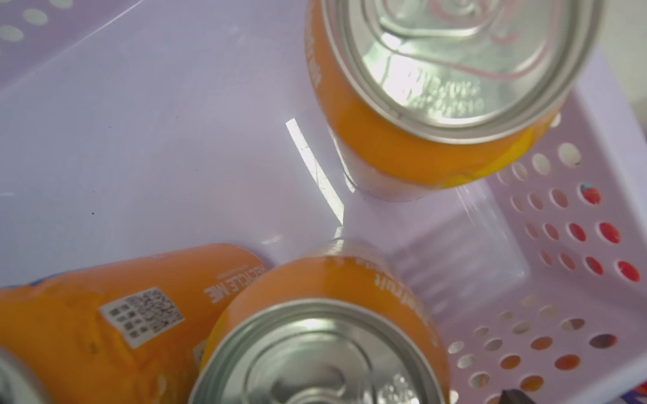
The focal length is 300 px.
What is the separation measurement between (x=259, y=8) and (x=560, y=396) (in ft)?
0.705

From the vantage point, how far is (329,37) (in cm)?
6.3

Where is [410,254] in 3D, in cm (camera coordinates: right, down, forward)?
(5.1, 2.9, 17.0)

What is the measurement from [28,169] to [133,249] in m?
0.072

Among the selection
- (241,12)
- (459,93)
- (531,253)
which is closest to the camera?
(459,93)

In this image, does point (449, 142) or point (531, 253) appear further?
point (531, 253)

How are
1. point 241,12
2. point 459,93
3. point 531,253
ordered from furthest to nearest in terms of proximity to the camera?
point 241,12
point 531,253
point 459,93

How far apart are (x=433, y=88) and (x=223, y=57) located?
151mm

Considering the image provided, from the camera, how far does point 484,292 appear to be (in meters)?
0.166

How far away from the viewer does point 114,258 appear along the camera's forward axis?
184mm

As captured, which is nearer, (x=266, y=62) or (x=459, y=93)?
(x=459, y=93)

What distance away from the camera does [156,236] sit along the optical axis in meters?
0.182

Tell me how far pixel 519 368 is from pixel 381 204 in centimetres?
9.6

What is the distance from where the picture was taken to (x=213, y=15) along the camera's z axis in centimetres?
18.0

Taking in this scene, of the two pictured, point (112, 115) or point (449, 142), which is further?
point (112, 115)

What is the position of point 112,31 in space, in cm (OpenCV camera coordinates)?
(-11.4, -8.6, 18.3)

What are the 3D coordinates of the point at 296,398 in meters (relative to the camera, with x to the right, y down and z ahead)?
(-0.005, 0.039, 0.062)

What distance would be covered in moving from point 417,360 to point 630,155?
0.308 ft

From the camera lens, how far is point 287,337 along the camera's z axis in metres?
0.064

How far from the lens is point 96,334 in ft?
0.247

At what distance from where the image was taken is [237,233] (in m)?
0.178

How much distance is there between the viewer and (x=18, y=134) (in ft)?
0.618

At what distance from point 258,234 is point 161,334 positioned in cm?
9.4
